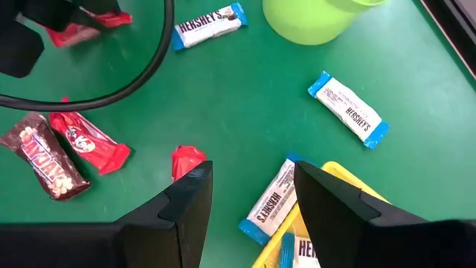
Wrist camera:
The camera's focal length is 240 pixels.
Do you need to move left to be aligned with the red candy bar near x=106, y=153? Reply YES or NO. YES
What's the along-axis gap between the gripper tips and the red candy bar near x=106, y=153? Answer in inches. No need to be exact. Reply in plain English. Projected onto the approach axis, the distance from the fingertips to the red candy bar near x=106, y=153 comes to 4 inches.
